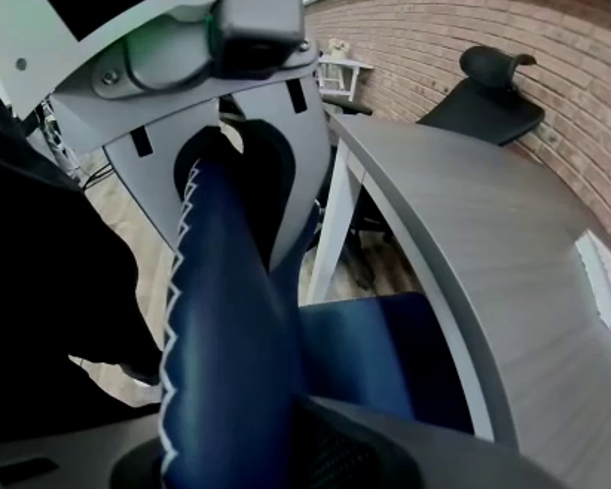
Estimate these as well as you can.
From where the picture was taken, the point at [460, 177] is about 31 centimetres away.
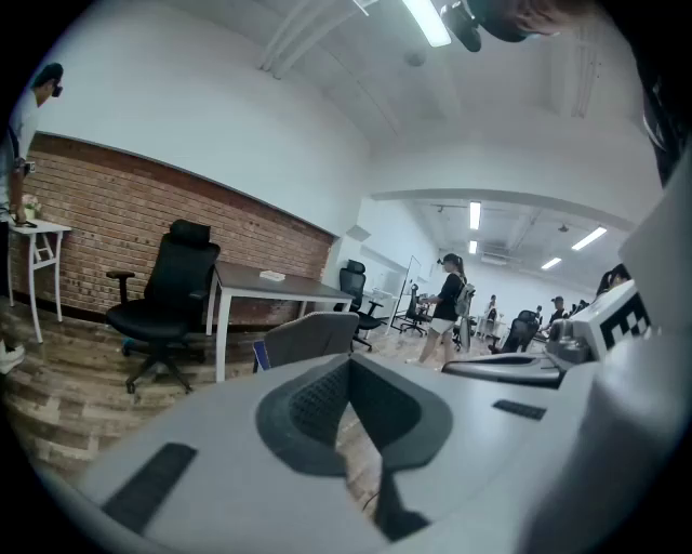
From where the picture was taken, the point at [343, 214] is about 213 centimetres away.
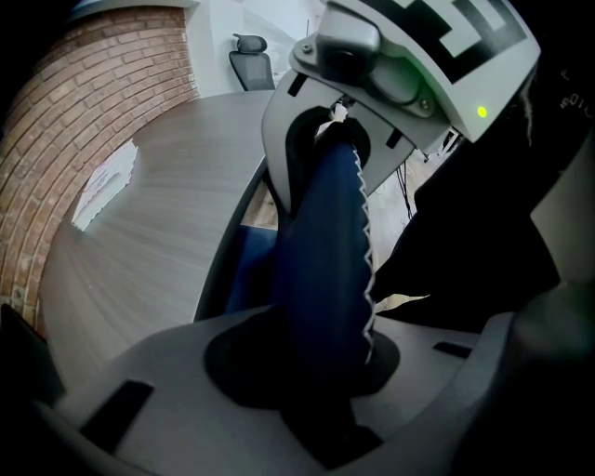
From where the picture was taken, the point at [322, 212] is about 10 centimetres away.
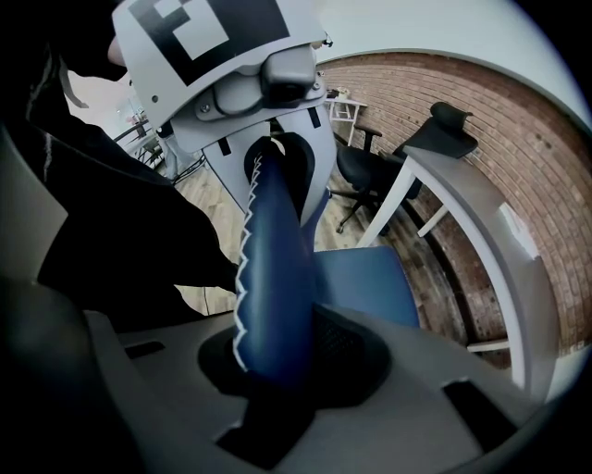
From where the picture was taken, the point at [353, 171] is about 74 centimetres away.
